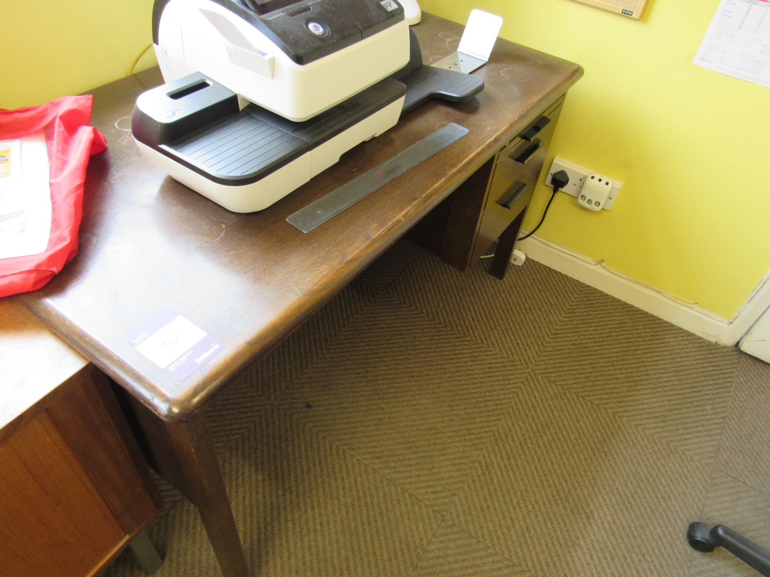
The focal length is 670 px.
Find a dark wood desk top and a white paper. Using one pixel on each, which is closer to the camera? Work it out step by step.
Dark wood desk top: at (260, 249), depth ≈ 107.4 cm
White paper: at (171, 341), depth ≈ 94.9 cm
Comparison: 94.9 < 107.4
Closer to the camera: white paper
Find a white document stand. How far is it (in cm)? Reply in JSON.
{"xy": [473, 43], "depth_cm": 155.3}
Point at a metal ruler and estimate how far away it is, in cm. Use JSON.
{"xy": [374, 179], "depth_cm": 119.5}
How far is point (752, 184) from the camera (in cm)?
164.6
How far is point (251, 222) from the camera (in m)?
1.117
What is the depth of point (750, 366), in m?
1.940
